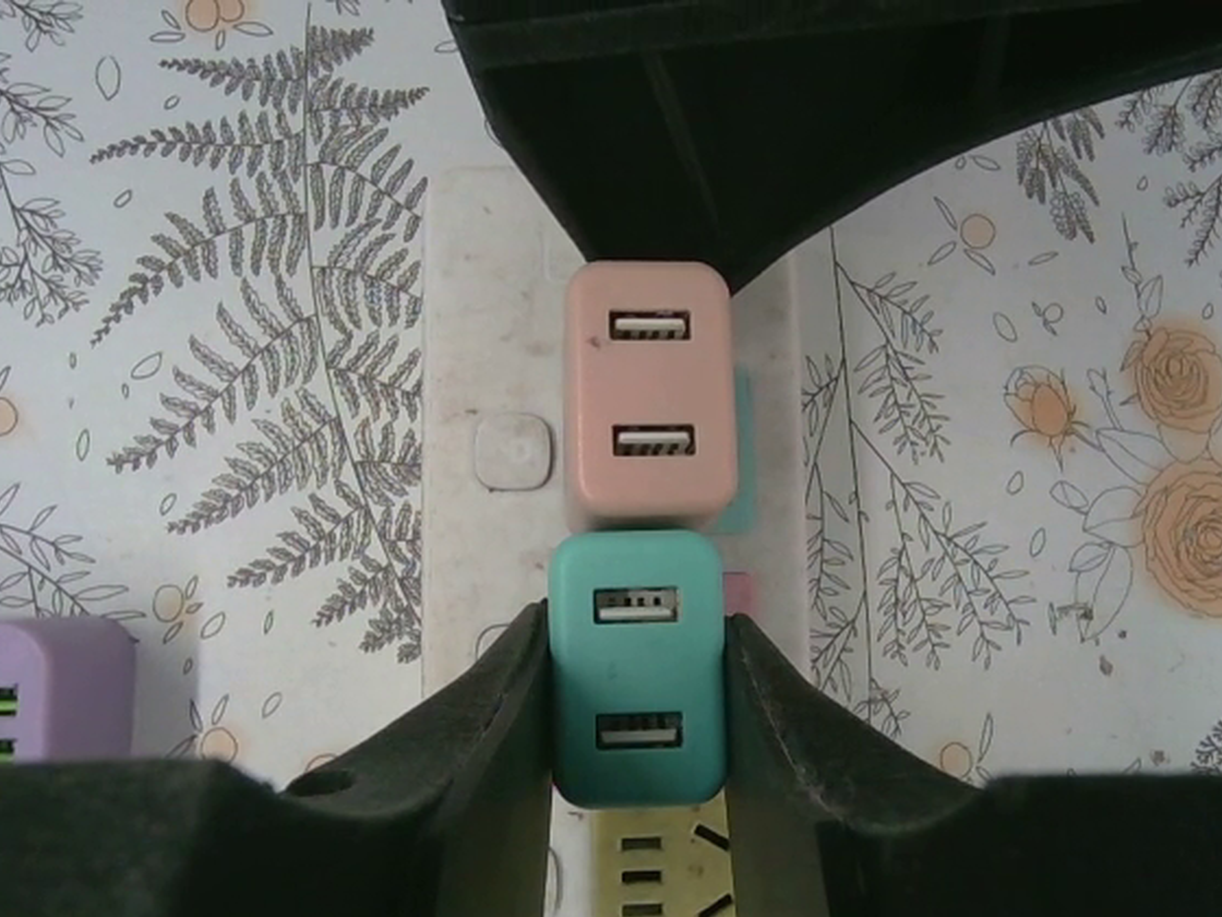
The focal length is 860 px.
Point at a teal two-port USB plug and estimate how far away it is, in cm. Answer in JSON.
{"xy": [636, 667], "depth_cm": 12.4}
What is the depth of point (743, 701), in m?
0.101
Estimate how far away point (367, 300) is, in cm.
20.1
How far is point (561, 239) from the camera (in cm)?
17.6
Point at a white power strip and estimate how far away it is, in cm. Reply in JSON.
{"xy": [498, 328], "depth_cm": 17.3}
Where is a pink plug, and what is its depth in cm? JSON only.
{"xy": [649, 391], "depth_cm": 12.9}
